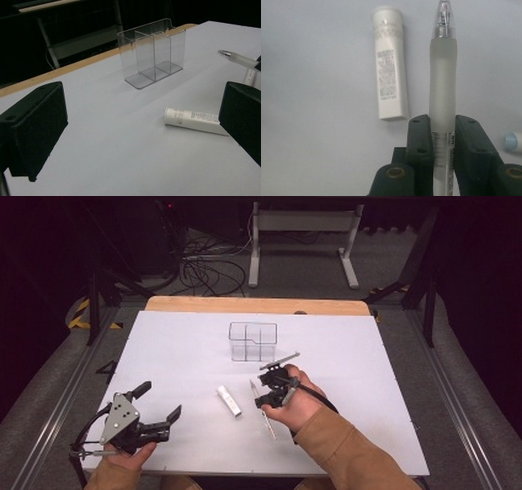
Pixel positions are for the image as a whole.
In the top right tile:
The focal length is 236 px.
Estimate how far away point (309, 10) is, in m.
0.24
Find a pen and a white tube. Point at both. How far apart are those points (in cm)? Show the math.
Pen: pixel (442, 71), depth ≈ 8.0 cm
White tube: pixel (388, 64), depth ≈ 18.0 cm
Difference across the image ≈ 4.0 cm
Depth difference = 18.0 − 8.0 = 10.0 cm
Distance = √(difference across the image² + depth difference²) = √(4.0² + 10.0²) = 10.8 cm
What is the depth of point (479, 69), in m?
0.18
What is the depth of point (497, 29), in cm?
18.5
